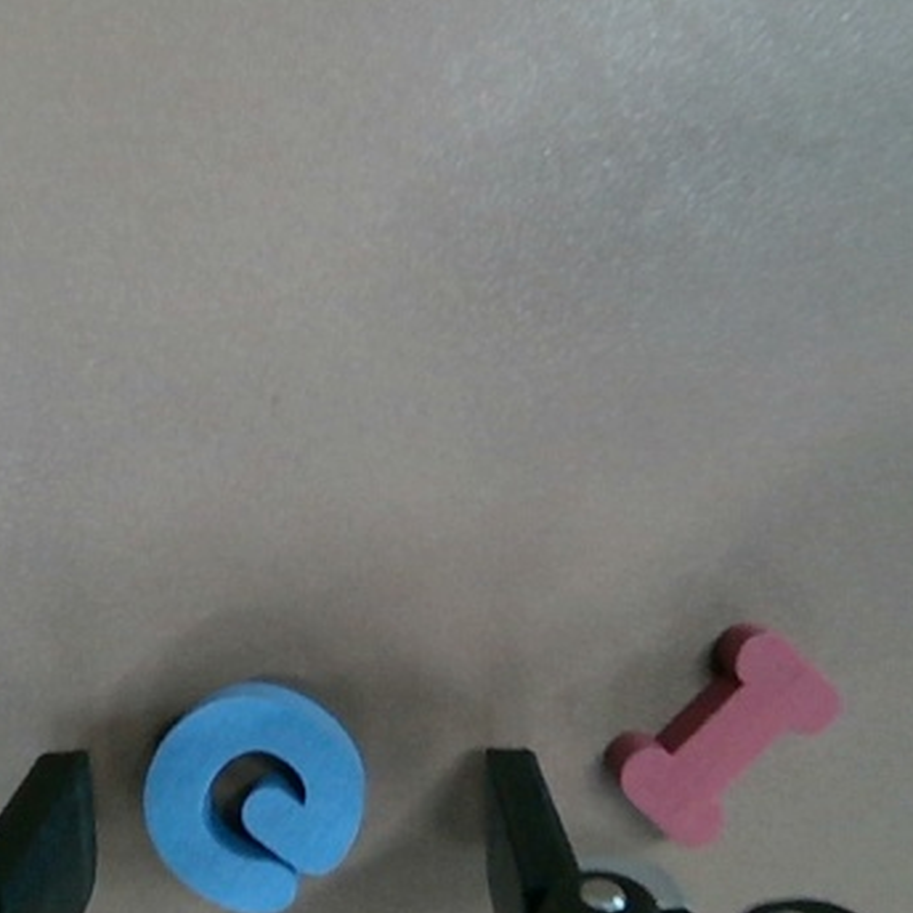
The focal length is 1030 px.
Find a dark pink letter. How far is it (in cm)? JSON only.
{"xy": [725, 736], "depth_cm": 14.7}
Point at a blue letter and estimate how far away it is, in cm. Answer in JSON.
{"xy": [256, 794], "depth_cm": 15.0}
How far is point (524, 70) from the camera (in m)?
0.153
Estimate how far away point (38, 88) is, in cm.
15.5
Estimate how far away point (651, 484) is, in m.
0.155
